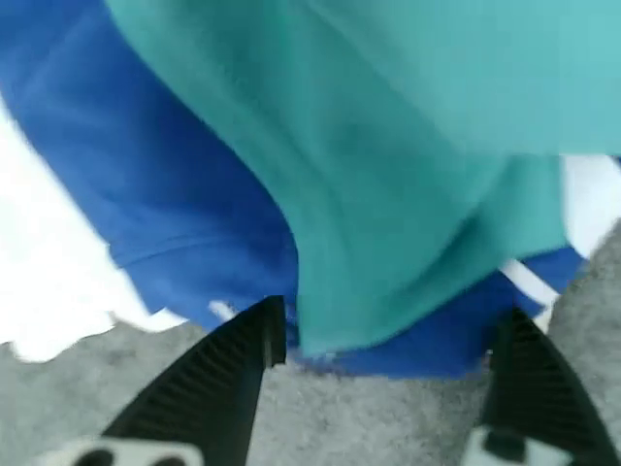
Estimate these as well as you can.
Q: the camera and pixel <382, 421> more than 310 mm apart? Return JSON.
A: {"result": false}
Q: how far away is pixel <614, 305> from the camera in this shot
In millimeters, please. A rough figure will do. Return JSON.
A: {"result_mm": 191}
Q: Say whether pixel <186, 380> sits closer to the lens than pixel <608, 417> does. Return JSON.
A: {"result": true}
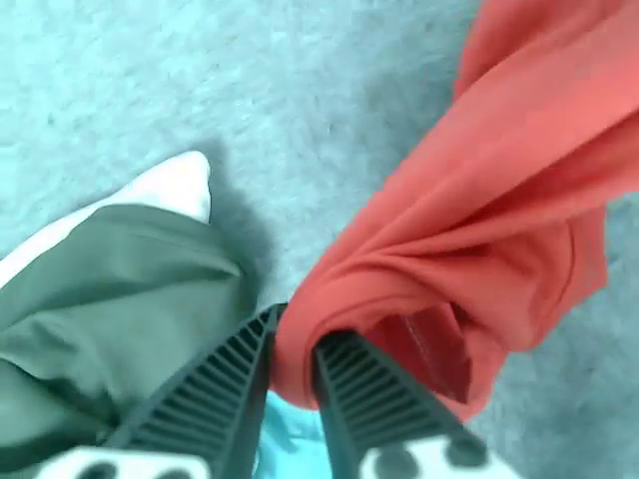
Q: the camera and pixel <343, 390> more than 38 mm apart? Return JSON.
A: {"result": true}
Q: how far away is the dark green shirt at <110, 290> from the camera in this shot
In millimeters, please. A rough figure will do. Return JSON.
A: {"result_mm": 225}
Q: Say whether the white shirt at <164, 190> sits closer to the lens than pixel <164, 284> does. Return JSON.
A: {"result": false}
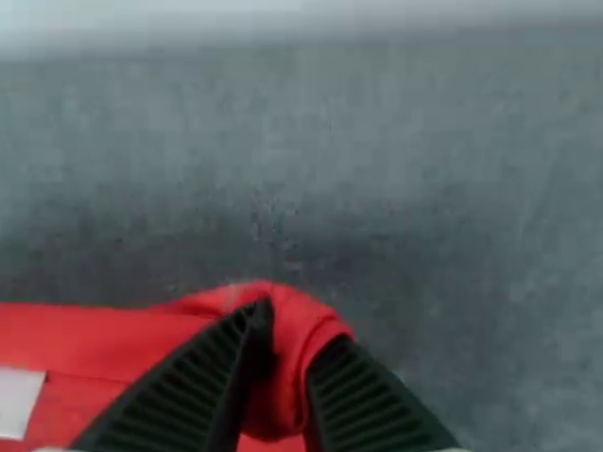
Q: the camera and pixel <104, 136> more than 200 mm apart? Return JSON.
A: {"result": true}
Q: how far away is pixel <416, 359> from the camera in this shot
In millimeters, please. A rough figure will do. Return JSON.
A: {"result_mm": 331}
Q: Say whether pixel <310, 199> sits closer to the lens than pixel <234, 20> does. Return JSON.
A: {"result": true}
